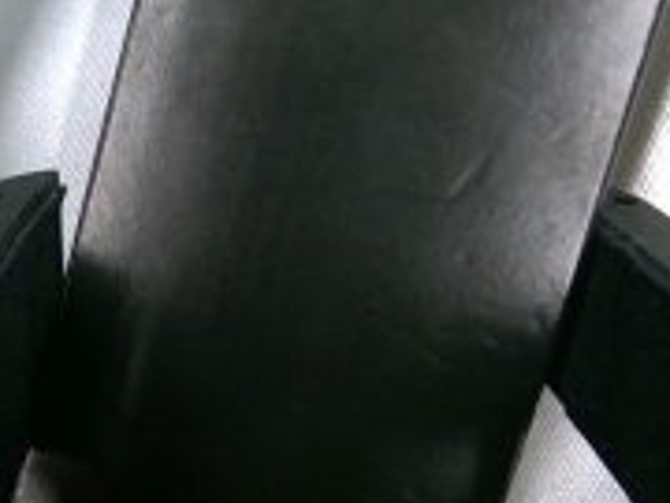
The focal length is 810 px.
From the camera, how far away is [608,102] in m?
0.07

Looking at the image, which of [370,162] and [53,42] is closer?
[370,162]

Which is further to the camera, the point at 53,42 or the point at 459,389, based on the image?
the point at 53,42

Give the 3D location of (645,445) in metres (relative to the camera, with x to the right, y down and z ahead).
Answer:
(0.028, 0.018, 0.078)

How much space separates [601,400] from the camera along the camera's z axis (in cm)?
8.5

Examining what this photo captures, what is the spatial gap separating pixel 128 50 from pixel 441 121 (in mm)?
29

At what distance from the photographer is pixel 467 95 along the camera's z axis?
7.1cm

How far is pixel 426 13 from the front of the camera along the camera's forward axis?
7.0cm

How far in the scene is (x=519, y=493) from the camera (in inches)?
4.88

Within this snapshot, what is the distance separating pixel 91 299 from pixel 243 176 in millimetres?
18

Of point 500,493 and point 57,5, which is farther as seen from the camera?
point 57,5

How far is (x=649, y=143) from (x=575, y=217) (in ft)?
0.14

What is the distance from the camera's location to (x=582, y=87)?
0.236 ft

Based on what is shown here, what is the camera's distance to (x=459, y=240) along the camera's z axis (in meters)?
0.07

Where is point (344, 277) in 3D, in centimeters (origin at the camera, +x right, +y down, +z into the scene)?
(0.1, 0.2, 7.3)

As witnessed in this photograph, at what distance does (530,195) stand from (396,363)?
0.02 m

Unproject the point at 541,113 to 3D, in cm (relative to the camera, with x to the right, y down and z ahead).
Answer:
(1.8, -1.2, 7.2)

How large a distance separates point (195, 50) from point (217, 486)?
0.131 feet

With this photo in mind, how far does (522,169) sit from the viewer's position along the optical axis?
7.3cm

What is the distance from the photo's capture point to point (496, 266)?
0.07 metres
